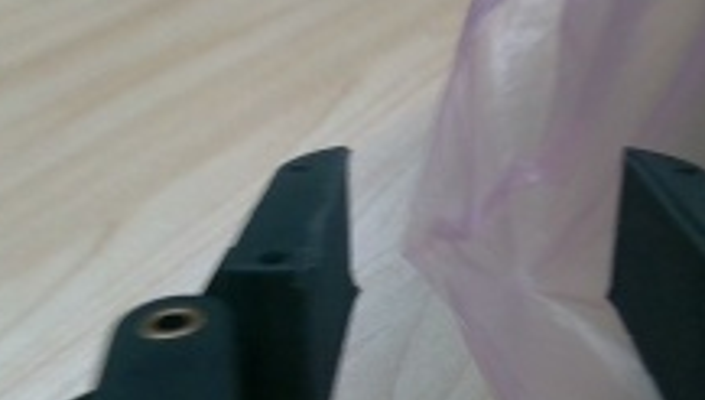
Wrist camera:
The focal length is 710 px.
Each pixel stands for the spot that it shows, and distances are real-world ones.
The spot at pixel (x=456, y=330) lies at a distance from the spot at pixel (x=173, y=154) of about 5 inches.
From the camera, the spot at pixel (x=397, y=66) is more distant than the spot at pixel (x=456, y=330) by 3 inches.
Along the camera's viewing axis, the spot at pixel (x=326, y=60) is 12 inches out.
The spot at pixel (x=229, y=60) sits 12 inches from the camera.
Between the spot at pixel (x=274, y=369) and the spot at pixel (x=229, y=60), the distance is 10 inches.
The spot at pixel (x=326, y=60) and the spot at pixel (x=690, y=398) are 10 inches apart.
